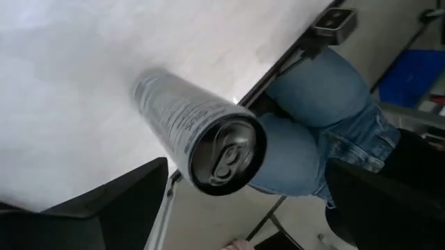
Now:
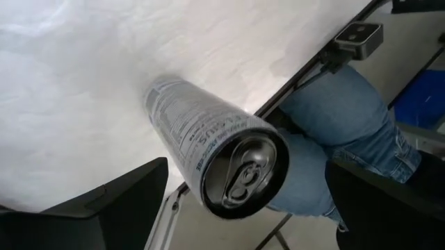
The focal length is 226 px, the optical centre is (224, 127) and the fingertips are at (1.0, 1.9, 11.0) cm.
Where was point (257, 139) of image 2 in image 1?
[237, 124]
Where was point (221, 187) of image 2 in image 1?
[207, 167]
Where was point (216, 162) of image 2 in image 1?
[202, 146]
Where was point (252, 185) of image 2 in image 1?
[234, 164]
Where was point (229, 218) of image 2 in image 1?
[216, 195]
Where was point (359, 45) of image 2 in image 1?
[336, 31]
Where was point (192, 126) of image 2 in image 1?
[178, 116]
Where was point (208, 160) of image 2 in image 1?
[193, 144]
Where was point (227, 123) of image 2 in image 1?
[209, 111]
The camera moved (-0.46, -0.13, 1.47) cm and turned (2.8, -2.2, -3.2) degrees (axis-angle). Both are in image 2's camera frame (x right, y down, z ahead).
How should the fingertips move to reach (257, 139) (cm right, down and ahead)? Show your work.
Match in image 1: (237, 124)
Lens distortion: small, but the parallax is too slight for a reliable depth
Depth by eye ≈ 11.4 cm
Right of the camera = (x - centre x) · depth / focal length = (257 - 224) · 11.4 / 226 = 1.7 cm
Down from the camera = (y - centre y) · depth / focal length = (139 - 127) · 11.4 / 226 = 0.6 cm
Offset = (right, down, depth) - fingertips = (1.7, 0.6, 11.4) - (1.0, 1.9, 11.0) = (0.7, -1.3, 0.4) cm
Between the fingers? maybe
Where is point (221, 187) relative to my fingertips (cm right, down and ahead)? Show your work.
Match in image 1: (207, 167)
Lens distortion: small
Without the rotation = (207, 167) rotated by (-2.8, 2.2, 3.2) degrees = (213, 178)
Shift in y = 178 - 187 = -9 px, too small to triangulate
Depth by eye ≈ 11.4 cm
Right of the camera = (x - centre x) · depth / focal length = (221 - 224) · 11.4 / 226 = -0.2 cm
Down from the camera = (y - centre y) · depth / focal length = (187 - 127) · 11.4 / 226 = 3.0 cm
Offset = (right, down, depth) - fingertips = (-0.2, 3.0, 11.4) - (1.0, 1.9, 11.0) = (-1.2, 1.1, 0.4) cm
Between the fingers? maybe
